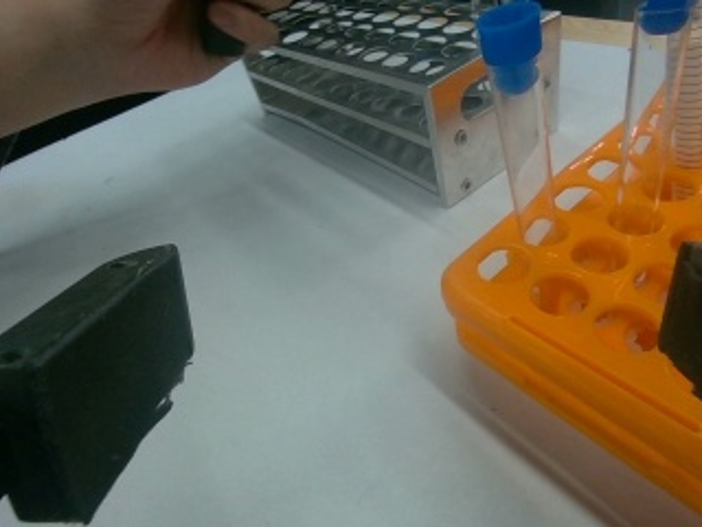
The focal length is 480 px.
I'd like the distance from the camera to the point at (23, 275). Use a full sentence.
The range from the camera to the point at (23, 275) is 0.342 m.
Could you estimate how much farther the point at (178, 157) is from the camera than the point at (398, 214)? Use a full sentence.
Subtracting the depth of the point at (398, 214) from that of the point at (178, 157) gives 0.137 m.
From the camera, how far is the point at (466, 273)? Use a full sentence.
The camera sees the point at (466, 273) at a depth of 0.164 m.
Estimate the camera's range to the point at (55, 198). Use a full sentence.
The z-distance from the camera to the point at (55, 198) is 0.419 m.
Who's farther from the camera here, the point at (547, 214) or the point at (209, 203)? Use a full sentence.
In terms of distance to the camera, between the point at (547, 214) and the point at (209, 203) the larger belongs to the point at (209, 203).
